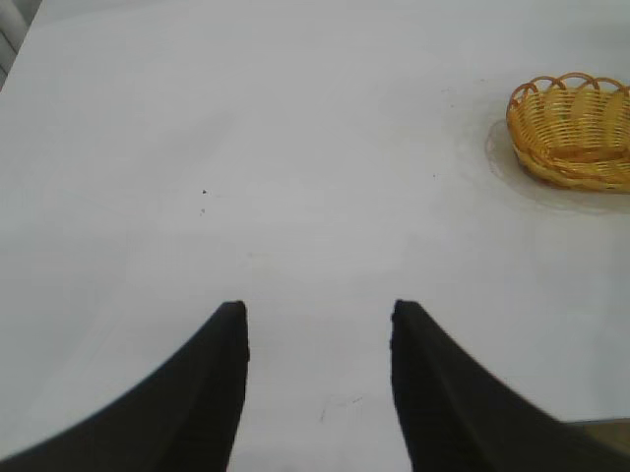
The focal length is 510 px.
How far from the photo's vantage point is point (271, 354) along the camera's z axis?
32.9 centimetres

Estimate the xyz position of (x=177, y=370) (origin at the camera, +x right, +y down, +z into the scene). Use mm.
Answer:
(-25, 25, 88)

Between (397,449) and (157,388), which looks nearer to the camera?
(157,388)

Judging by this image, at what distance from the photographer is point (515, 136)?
0.410 meters

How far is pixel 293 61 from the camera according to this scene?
1.664 ft

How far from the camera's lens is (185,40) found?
1.707 feet

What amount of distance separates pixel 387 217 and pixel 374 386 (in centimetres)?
13.4

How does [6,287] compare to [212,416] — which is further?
[6,287]

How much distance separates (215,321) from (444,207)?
32.3 cm

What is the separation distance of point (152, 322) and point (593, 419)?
28.3 cm

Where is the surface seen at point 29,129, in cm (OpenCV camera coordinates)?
(-25.1, -8.1, 44.0)

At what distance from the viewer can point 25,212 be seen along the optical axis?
0.387 meters

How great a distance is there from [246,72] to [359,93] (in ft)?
0.368

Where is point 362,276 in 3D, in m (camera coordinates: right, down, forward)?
(0.030, 0.039, 0.365)

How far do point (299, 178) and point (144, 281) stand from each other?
0.475 ft

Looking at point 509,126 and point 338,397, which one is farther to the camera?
point 509,126

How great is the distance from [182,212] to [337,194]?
122 millimetres

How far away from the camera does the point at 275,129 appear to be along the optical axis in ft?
1.474

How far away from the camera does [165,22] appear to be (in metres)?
0.540

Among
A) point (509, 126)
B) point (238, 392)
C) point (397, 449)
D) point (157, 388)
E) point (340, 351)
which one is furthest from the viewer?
point (509, 126)

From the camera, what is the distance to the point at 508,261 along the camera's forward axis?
0.376 m

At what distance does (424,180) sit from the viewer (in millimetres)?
421

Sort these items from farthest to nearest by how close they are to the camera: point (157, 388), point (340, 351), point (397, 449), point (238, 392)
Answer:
point (340, 351) > point (397, 449) > point (238, 392) > point (157, 388)
